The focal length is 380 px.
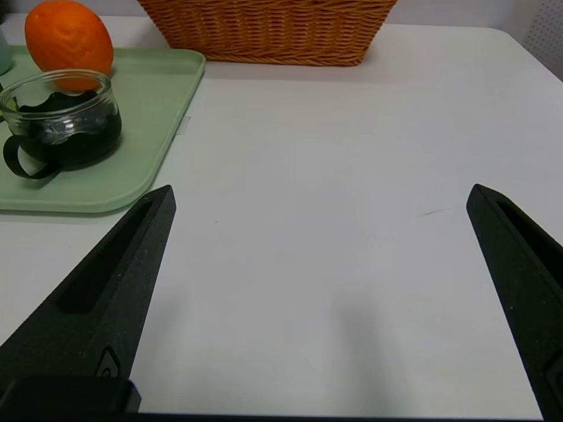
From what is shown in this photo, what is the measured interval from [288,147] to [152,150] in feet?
0.359

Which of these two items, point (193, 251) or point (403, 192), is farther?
point (403, 192)

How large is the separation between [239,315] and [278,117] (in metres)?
0.210

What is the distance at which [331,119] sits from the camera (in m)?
0.352

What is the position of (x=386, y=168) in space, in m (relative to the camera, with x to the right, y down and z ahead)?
(0.081, -0.033, 0.296)

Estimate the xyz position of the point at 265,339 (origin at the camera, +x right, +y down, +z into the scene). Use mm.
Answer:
(-8, 63, 188)

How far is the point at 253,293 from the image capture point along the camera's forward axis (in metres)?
0.208

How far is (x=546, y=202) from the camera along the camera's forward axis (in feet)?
0.885

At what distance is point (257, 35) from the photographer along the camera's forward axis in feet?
1.378

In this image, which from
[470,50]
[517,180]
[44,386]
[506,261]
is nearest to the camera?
[44,386]

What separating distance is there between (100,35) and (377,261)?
0.342 m

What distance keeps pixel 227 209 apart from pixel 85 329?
0.608 feet

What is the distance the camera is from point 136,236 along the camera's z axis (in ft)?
0.331

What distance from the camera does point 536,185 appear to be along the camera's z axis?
28.4cm

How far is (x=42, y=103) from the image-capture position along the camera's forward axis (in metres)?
0.297

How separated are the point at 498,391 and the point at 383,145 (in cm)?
20.6

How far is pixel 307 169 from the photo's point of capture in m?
0.292

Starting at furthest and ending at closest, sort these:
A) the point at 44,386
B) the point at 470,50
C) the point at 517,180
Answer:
1. the point at 470,50
2. the point at 517,180
3. the point at 44,386

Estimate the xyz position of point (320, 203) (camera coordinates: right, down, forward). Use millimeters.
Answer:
(27, -5, 263)

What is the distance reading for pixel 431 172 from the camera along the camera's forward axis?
29.3 centimetres

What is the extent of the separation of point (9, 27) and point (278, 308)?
58.1 cm

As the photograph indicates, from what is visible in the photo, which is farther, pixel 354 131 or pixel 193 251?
pixel 354 131

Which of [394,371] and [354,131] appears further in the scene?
[354,131]
